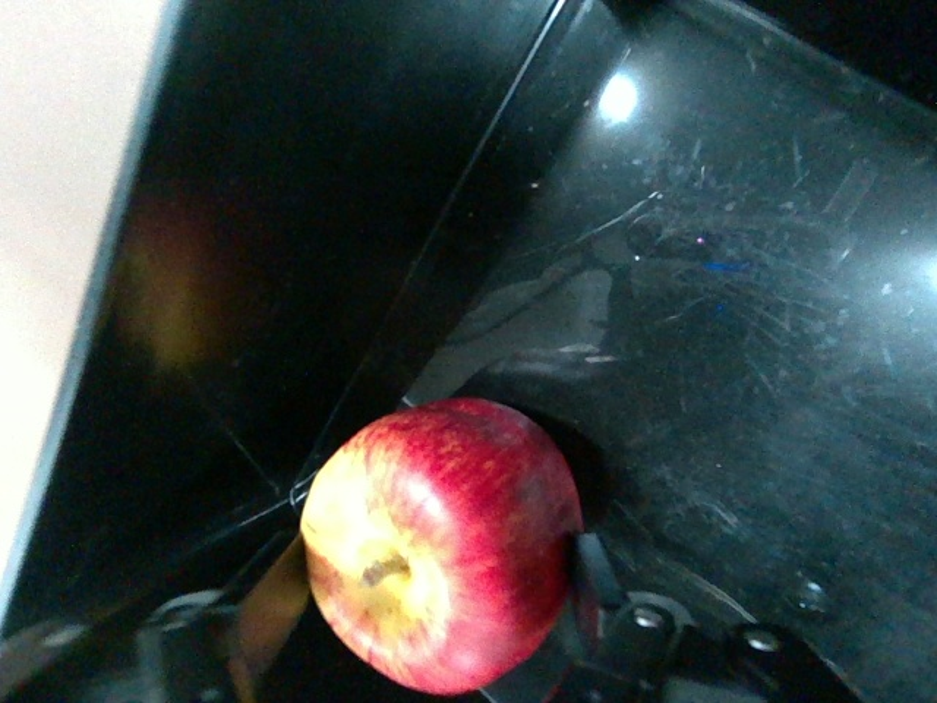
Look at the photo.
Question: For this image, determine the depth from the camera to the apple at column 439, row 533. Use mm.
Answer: 130 mm

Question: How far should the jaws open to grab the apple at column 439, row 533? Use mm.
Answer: 75 mm

